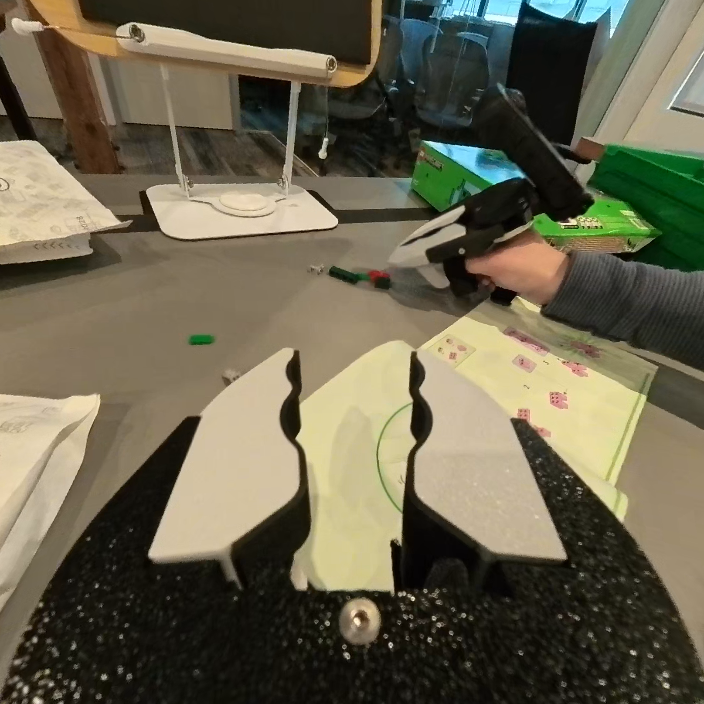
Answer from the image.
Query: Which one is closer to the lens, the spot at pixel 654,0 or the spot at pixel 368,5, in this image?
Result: spot at pixel 368,5
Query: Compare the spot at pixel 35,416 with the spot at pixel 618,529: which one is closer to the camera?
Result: spot at pixel 618,529
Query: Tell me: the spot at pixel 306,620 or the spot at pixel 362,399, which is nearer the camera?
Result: spot at pixel 306,620
